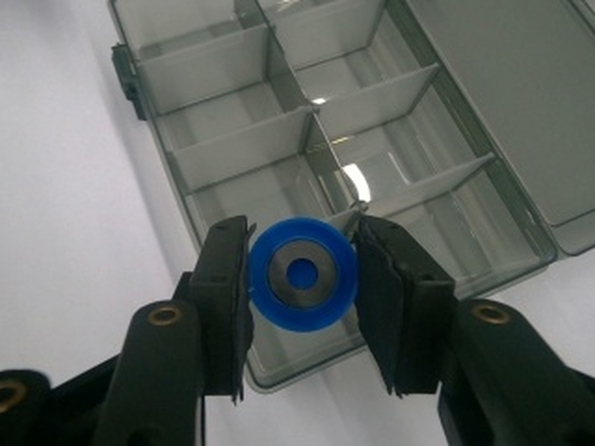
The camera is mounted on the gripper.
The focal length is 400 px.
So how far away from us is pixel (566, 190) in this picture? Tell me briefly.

Pixel (566, 190) sits about 0.219m away.

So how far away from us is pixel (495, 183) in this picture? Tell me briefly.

Pixel (495, 183) sits about 0.181m away.

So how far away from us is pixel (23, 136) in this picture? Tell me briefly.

Pixel (23, 136) sits about 0.201m away.

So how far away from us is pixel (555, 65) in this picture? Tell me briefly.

Pixel (555, 65) sits about 0.242m away.

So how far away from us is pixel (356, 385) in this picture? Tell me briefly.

Pixel (356, 385) sits about 0.182m away.

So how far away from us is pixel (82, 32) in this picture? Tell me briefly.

Pixel (82, 32) sits about 0.223m away.

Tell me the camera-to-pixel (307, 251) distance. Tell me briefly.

About 0.089m from the camera.

